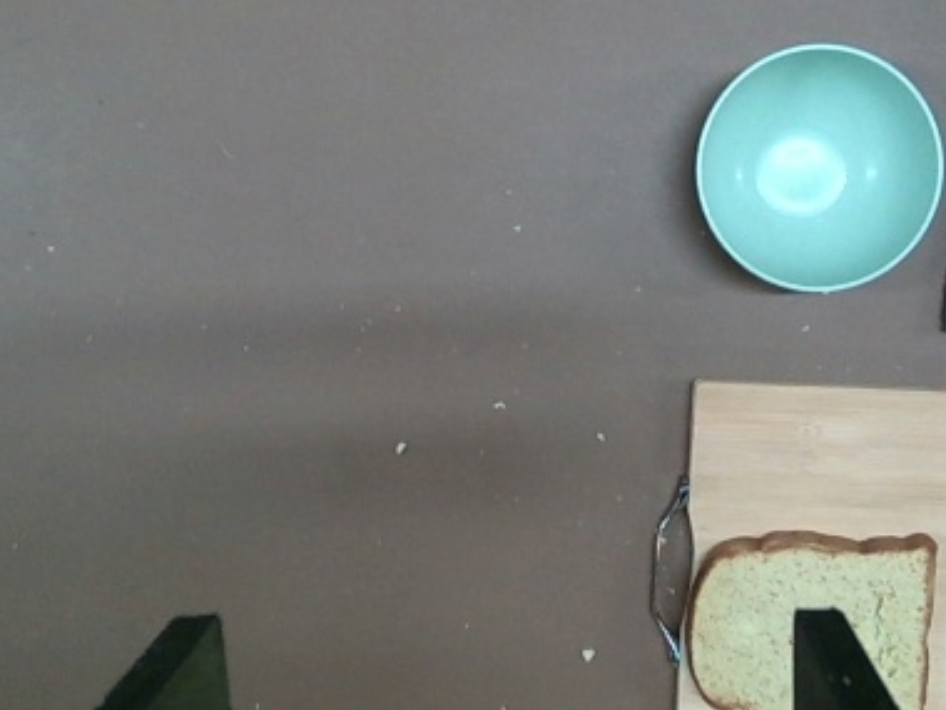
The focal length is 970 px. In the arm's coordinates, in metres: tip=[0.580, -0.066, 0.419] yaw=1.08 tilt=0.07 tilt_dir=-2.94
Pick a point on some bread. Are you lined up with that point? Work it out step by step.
Bread: at (755, 581)
Spot straight below the gripper: (584, 334)
Gap right in the picture ≈ 0.099 m
Gap up in the picture ≈ -0.140 m
Picture right, in the arm's axes = (cos(yaw), sin(yaw)) = (cos(1.08), sin(1.08)) = (0.471, 0.882)
Picture up, in the arm's axes = (-sin(yaw), cos(yaw)) = (-0.882, 0.471)
Move = gap right · picture right + gap up · picture up = 0.099 · (0.471, 0.882) + (-0.140) · (-0.882, 0.471) = (0.170, 0.021) m
New position = tip + move = (0.580, -0.066) + (0.170, 0.021) = (0.750, -0.045) m
Length of the move = √(0.170² + 0.021²) = 0.171 m
Lined up (within 0.02 m)? 0.171 ≥ 0.02, so no
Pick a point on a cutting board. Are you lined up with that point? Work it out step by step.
Cutting board: at (827, 459)
Spot straight below the gripper: (584, 334)
Gap right in the picture ≈ 0.142 m
Gap up in the picture ≈ -0.074 m
Picture right, in the arm's axes = (cos(yaw), sin(yaw)) = (cos(1.08), sin(1.08)) = (0.471, 0.882)
Picture up, in the arm's axes = (-sin(yaw), cos(yaw)) = (-0.882, 0.471)
Move = gap right · picture right + gap up · picture up = 0.142 · (0.471, 0.882) + (-0.074) · (-0.882, 0.471) = (0.132, 0.090) m
New position = tip + move = (0.580, -0.066) + (0.132, 0.090) = (0.712, 0.024) m
Length of the move = √(0.132² + 0.090²) = 0.160 m
Lined up (within 0.02 m)? 0.160 ≥ 0.02, so no
